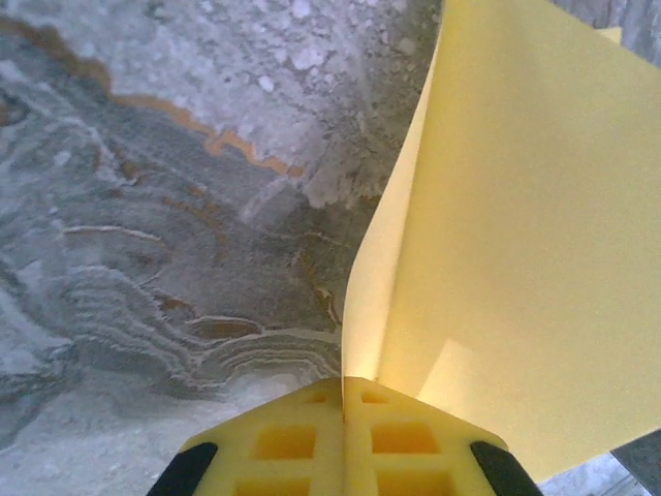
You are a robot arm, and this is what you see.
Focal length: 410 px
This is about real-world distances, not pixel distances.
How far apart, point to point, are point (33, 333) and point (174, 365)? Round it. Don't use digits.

One inch

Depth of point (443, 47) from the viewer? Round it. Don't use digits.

Three inches

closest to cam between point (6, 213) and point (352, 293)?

Point (6, 213)

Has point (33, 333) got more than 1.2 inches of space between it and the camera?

Yes

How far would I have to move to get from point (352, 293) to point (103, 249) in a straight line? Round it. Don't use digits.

Two inches

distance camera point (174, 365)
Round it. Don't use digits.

Three inches

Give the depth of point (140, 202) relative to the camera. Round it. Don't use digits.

Three inches

